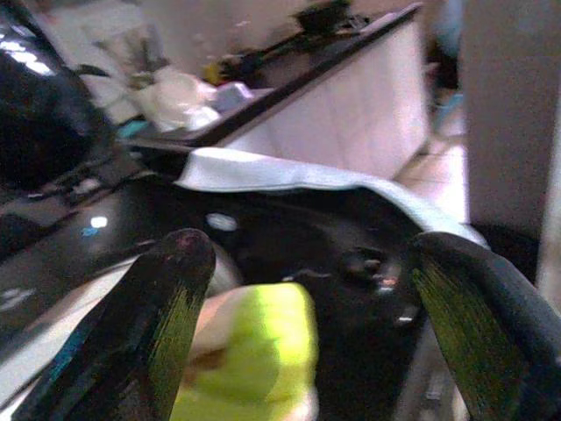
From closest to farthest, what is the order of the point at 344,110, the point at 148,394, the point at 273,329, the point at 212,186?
the point at 148,394, the point at 273,329, the point at 212,186, the point at 344,110

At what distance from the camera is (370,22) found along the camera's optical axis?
1.083 metres

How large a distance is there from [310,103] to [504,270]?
0.833 metres

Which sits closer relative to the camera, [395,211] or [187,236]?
[187,236]

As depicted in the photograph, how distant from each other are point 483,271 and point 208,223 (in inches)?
11.93

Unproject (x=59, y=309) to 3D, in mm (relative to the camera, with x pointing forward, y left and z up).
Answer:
(372, 235, -104)

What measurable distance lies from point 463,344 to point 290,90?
822 millimetres

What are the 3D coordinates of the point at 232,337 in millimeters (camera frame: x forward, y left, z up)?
(168, 23, -60)

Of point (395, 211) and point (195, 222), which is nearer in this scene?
point (395, 211)

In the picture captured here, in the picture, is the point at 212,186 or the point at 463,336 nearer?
the point at 463,336

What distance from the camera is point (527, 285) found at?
0.068m

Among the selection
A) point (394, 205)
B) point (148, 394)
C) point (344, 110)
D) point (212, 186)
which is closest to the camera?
point (148, 394)

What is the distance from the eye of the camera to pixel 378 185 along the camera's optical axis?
0.237 m

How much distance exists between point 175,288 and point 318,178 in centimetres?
20.0

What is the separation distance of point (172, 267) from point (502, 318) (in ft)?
0.212

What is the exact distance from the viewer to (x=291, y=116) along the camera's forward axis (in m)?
0.831

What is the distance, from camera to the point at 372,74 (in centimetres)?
96.6

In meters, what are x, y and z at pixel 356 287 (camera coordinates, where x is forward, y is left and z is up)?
(0.242, -0.050, -0.052)

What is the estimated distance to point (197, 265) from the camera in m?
0.086

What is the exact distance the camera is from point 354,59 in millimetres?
930

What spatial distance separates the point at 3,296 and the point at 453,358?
401 millimetres

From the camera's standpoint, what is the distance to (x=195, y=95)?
2.727ft

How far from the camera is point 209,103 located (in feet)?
2.710
